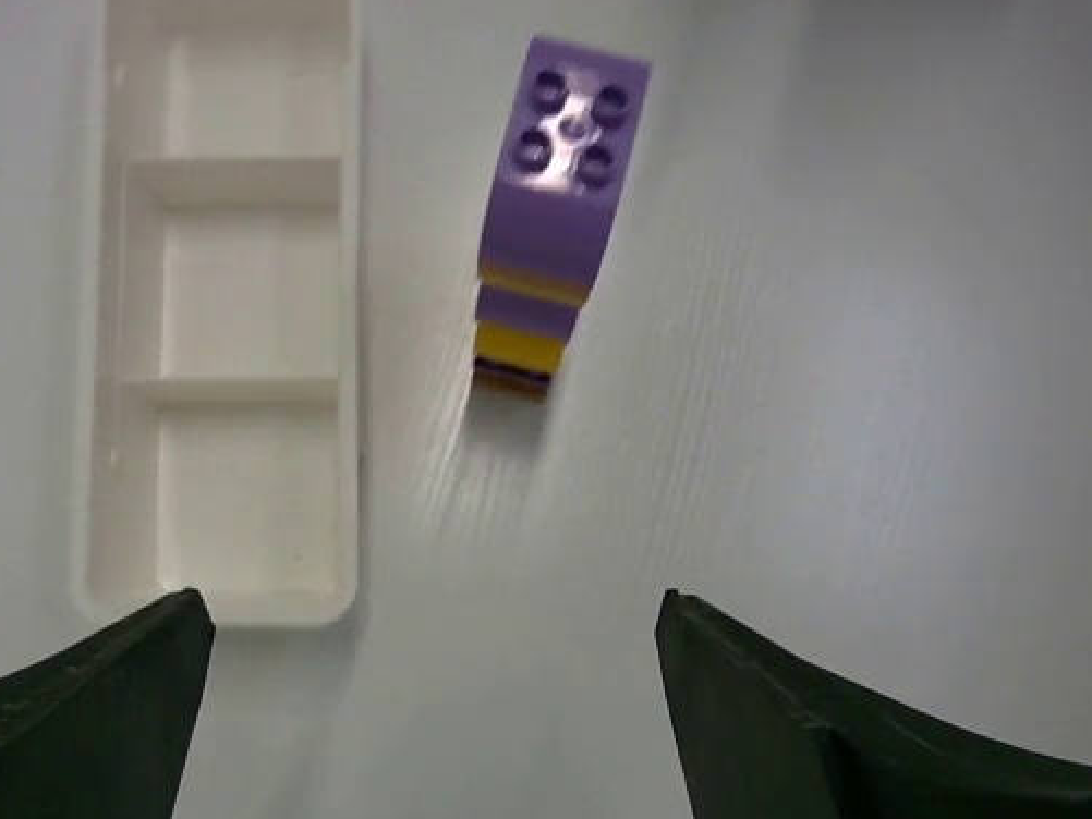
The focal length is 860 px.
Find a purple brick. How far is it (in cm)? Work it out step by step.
Pixel: (569, 140)
Endpoints: (536, 274), (591, 52)
Apparent span = sqrt((591 - 536)**2 + (274 - 52)**2) = 229 px
True span ~ 5.5 cm
Distance = focal length * true span / apparent span = 860 * 5.5 / 229 = 20.7 cm
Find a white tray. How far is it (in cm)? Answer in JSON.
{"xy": [221, 364], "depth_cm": 35.7}
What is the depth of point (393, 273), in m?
0.36
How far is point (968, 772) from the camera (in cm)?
7.1
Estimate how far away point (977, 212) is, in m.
0.36
